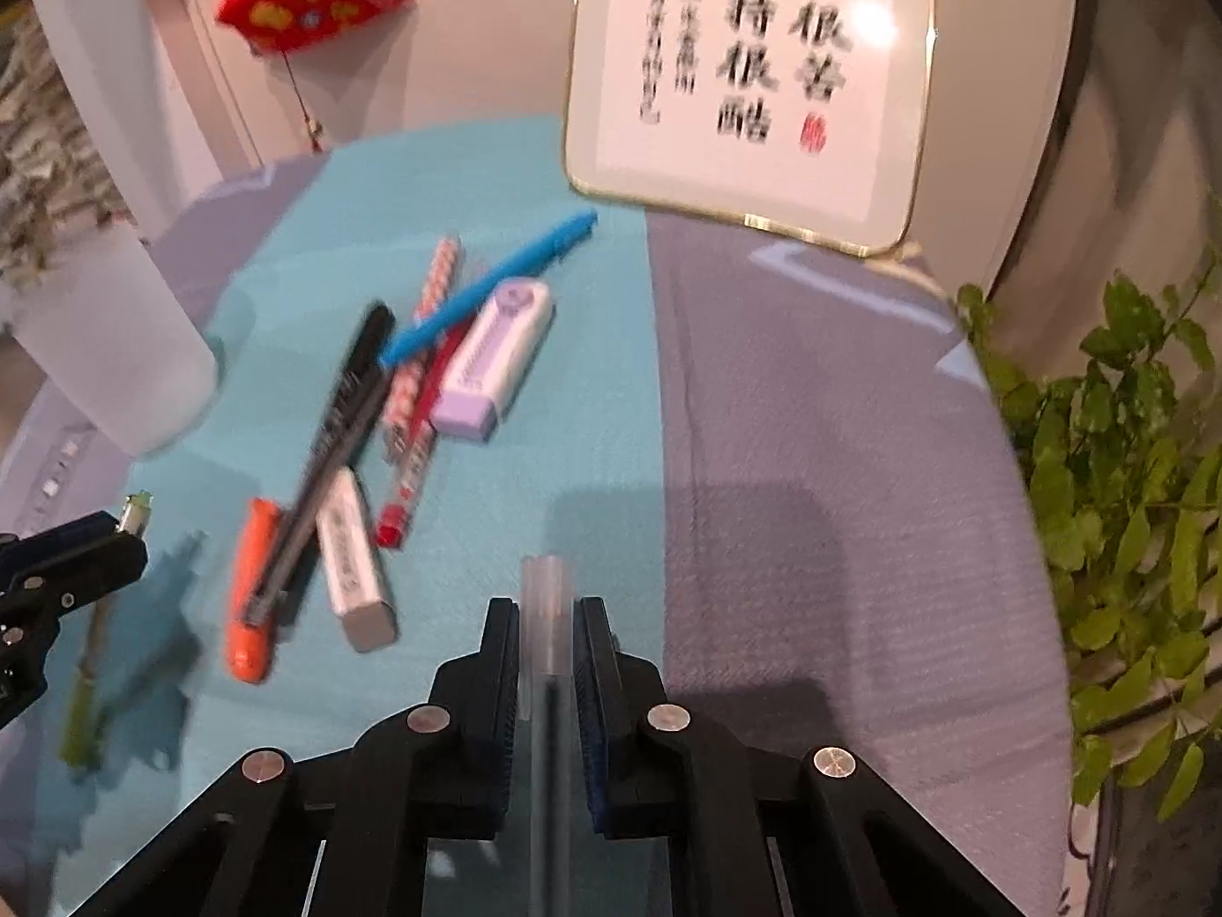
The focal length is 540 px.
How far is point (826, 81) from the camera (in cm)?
18.8
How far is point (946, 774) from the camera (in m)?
0.108
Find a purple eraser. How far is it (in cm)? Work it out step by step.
Position in the image: (458, 414)
Edges: (432, 411), (496, 421)
Span in the image = √((496 - 432)² + (421 - 411)²) = 65 px
Physical span ≈ 2.4 cm
Distance = focal length · physical span / span in the image = 540 · 2.4 / 65 = 19.9 cm
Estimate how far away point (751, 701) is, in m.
0.133
